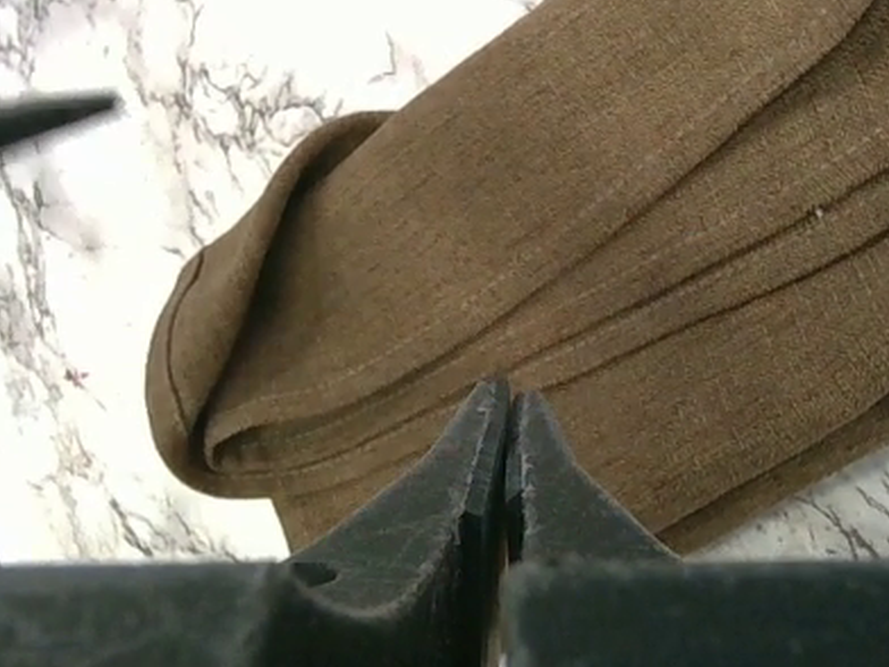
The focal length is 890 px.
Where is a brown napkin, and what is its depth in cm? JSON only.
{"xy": [783, 182], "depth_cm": 19.8}
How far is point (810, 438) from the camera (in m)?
0.18
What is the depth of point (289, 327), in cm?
26.5
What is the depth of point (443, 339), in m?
0.24
